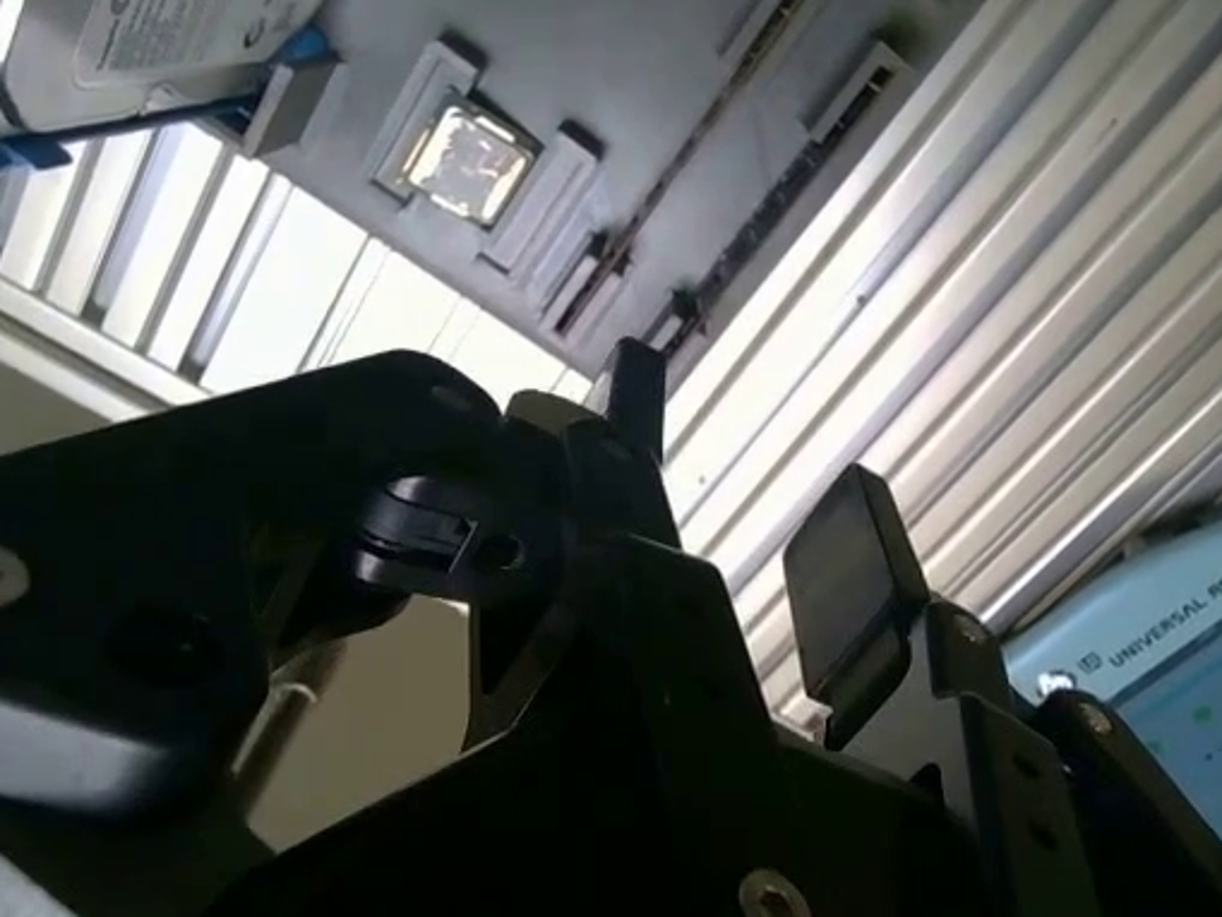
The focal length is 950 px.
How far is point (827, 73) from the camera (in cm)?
31.2
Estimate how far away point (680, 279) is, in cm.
34.7
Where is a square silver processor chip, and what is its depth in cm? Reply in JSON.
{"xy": [466, 159], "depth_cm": 31.9}
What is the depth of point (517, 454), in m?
0.10
